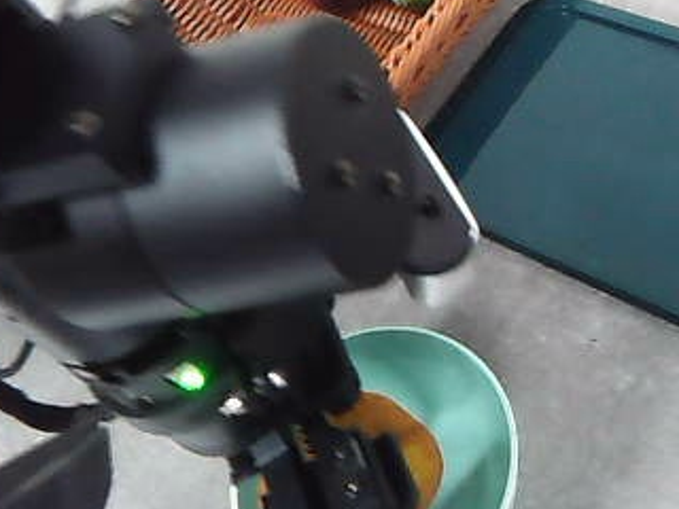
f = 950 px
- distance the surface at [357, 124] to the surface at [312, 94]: 17 mm
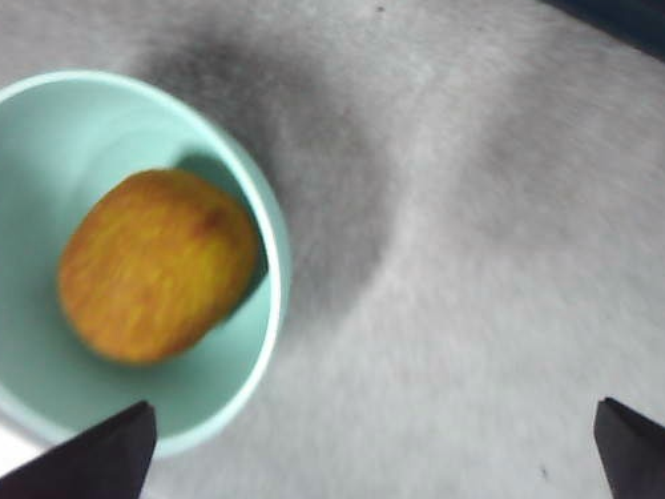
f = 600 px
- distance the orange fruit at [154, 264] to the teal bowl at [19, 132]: 60 mm
